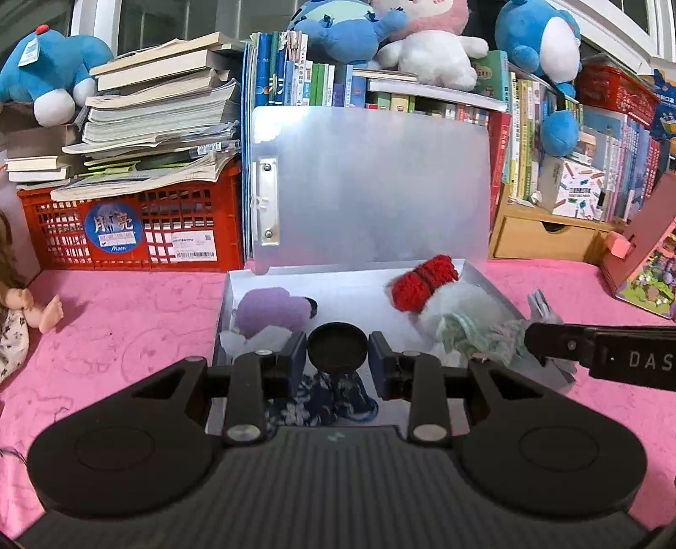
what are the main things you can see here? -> books, plush toys, a red basket, a doll, an open box with soft items
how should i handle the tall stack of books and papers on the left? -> take a few at a time from the top, so it doesn't topple
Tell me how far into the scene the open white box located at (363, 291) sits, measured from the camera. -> About 35.9 cm.
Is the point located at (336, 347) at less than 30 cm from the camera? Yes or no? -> yes
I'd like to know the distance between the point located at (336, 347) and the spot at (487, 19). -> Straight line: 67.3 cm.
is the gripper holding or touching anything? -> there's a round black thing between its fingers, looks like it's gripping it
